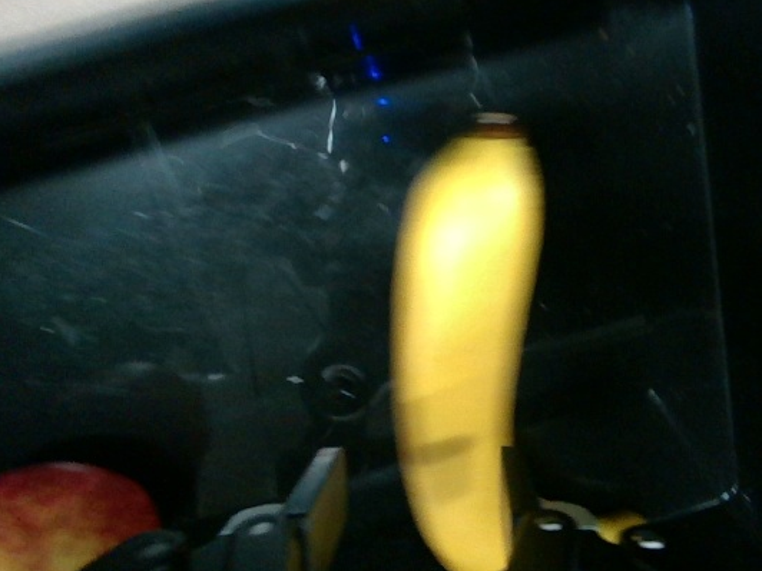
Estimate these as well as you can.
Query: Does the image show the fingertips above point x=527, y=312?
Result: nope
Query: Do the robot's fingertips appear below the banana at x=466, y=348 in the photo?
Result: yep
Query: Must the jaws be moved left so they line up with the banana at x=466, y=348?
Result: nope
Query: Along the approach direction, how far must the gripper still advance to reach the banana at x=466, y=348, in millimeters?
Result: 7 mm
